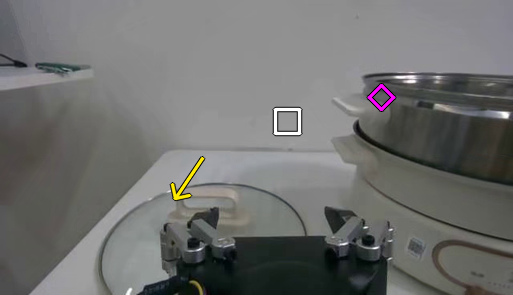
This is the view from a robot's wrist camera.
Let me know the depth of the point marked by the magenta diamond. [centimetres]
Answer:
30
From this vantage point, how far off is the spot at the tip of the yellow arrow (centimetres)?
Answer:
47
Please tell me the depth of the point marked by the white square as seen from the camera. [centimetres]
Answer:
68
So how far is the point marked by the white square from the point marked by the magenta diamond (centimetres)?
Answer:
39
